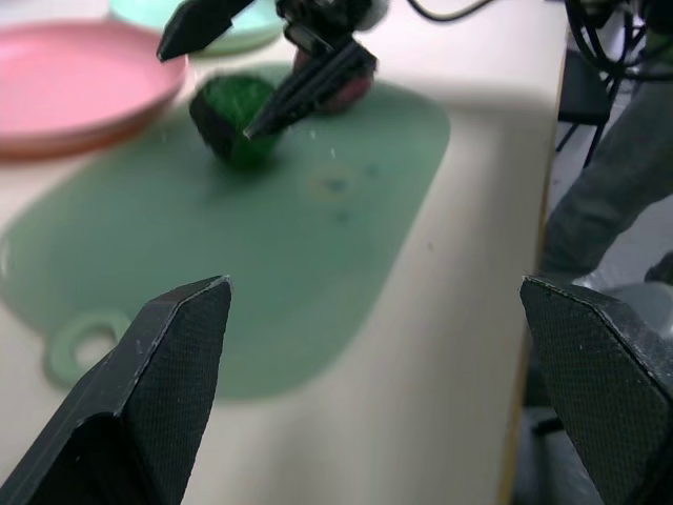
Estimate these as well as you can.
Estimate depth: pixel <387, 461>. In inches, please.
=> 6.2 in
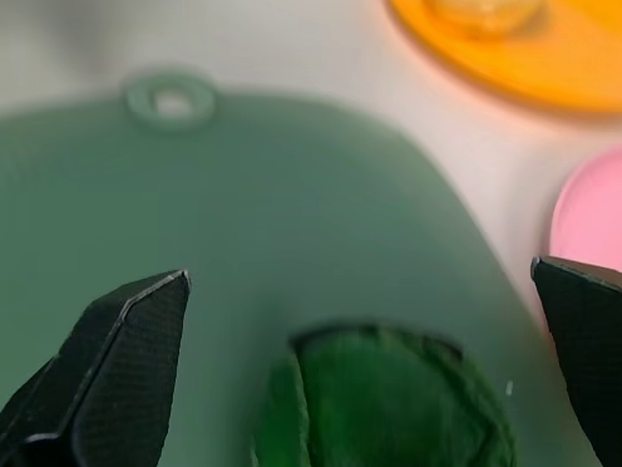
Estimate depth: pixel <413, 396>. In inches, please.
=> 4.1 in
